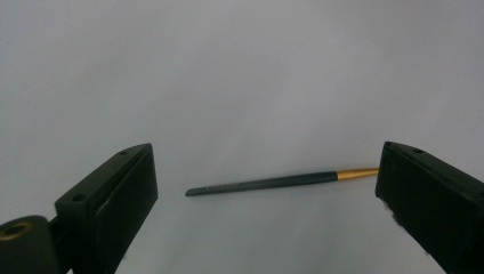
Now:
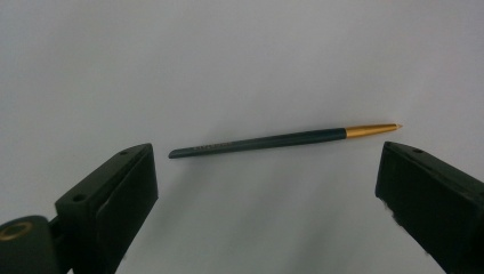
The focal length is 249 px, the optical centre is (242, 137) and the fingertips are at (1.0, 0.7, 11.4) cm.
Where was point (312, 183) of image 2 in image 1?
[309, 220]
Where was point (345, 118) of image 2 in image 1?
[337, 163]
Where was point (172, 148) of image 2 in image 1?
[188, 188]
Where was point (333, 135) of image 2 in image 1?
[326, 177]
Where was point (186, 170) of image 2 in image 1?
[199, 207]
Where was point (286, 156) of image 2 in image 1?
[285, 195]
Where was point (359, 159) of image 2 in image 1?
[350, 197]
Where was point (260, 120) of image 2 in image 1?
[263, 164]
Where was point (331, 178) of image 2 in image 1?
[326, 216]
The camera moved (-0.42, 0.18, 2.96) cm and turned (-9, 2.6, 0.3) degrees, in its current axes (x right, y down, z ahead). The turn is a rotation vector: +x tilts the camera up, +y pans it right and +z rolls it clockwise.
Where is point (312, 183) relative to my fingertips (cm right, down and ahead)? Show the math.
Same point in image 1: (309, 220)
Lens distortion: small
Without the rotation = (309, 220) rotated by (9, -2.6, -0.3) degrees = (295, 177)
Disparity in x = 295 - 312 = -17 px
Pixels from centre = 295 - 242 = 53 px
Depth = (focal length × move right - pixels from centre × move ahead) / disparity = (249 × (-0.42) - 53 × 2.96) / (-17) = (-104.58 - 156.88) / (-17) = -261.46 / (-17) = 15.4 cm
Right of the camera = (x - centre x) × depth / focal length = (312 - 242) × 15.4 / 249 = 4.3 cm
Down from the camera = (y - centre y) × depth / focal length = (183 - 137) × 15.4 / 249 = 2.8 cm
Offset = (right, down, depth) - fingertips = (4.3, 2.8, 15.4) - (1.0, 0.7, 11.4) = (3.3, 2.1, 4.0) cm
Between the fingers? no
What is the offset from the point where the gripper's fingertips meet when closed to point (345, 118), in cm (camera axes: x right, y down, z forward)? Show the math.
Same point in image 1: (337, 163)
Lens distortion: small
Without the rotation = (337, 163) rotated by (9, -2.6, -0.3) degrees = (324, 123)
Disparity in x = 324 - 345 = -21 px
Pixels from centre = 324 - 242 = 82 px
Depth = (focal length × move right - pixels from centre × move ahead) / disparity = (249 × (-0.42) - 82 × 2.96) / (-21) = (-104.58 - 242.72) / (-21) = -347.3 / (-21) = 16.5 cm
Right of the camera = (x - centre x) × depth / focal length = (345 - 242) × 16.5 / 249 = 6.8 cm
Down from the camera = (y - centre y) × depth / focal length = (118 - 137) × 16.5 / 249 = -1.3 cm
Offset = (right, down, depth) - fingertips = (6.8, -1.3, 16.5) - (1.0, 0.7, 11.4) = (5.8, -2.0, 5.1) cm
Between the fingers? no
